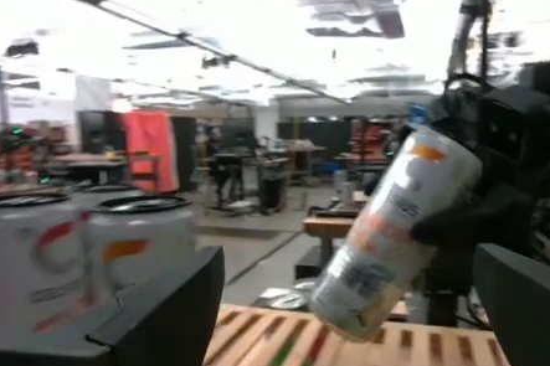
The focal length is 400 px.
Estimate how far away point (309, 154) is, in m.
5.78
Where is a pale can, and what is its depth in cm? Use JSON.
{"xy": [142, 227], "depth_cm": 21.7}
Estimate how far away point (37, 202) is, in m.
0.25
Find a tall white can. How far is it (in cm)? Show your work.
Position in the image: (433, 171)
Edge pixels: (336, 330), (454, 142)
Size in the image = sqrt((454 - 336)^2 + (330 - 142)^2) = 222 px
Real size ≈ 15.3 cm
Distance from the camera = focal length * real size / size in the image = 400 * 15.3 / 222 = 27.6 cm
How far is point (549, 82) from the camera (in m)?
0.34
